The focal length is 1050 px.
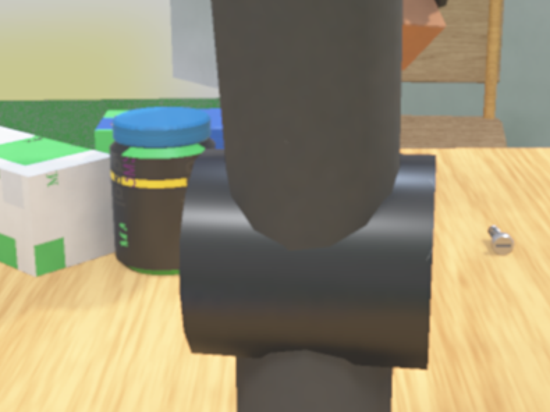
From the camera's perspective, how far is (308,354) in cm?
34.4

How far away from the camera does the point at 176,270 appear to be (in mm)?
706

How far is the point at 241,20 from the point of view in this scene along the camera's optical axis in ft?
0.955

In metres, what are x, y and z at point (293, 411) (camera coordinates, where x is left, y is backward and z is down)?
(-0.006, -0.351, 0.069)

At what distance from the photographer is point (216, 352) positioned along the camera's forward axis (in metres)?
0.353

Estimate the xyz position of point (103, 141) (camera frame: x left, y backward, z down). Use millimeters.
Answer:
(137, -832, -52)

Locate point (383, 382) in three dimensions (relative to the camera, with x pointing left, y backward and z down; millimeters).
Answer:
(-37, -360, 60)

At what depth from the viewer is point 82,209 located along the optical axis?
2.381ft

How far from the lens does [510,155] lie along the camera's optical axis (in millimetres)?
1019

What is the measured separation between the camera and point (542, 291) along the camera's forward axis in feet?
2.241

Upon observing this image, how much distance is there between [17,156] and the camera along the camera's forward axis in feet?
2.412

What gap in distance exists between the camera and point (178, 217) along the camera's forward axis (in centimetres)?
69.5
